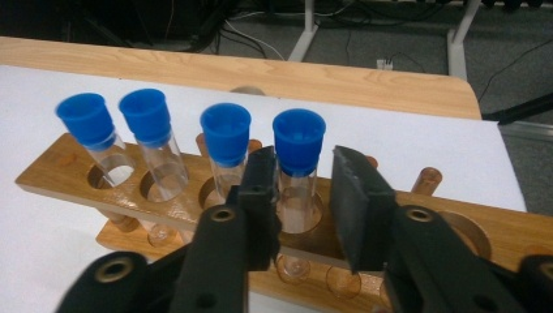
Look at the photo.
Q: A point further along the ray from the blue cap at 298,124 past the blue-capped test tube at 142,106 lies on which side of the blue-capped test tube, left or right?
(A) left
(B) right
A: (A) left
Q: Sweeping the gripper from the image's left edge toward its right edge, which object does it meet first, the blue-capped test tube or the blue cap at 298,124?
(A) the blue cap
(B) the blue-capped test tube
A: (B) the blue-capped test tube
